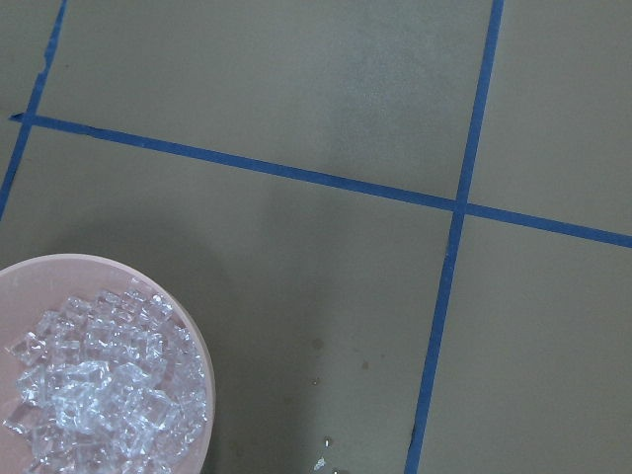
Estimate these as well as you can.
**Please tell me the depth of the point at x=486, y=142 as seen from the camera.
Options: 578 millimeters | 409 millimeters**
409 millimeters

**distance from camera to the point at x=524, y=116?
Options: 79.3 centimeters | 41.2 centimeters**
41.2 centimeters

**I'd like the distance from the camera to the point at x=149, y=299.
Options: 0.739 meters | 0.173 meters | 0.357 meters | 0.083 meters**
0.357 meters

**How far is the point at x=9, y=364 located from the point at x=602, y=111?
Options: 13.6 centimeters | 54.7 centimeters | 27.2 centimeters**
54.7 centimeters

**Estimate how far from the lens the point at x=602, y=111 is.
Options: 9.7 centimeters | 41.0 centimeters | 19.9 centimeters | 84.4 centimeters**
41.0 centimeters

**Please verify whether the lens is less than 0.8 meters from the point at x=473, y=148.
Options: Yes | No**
Yes

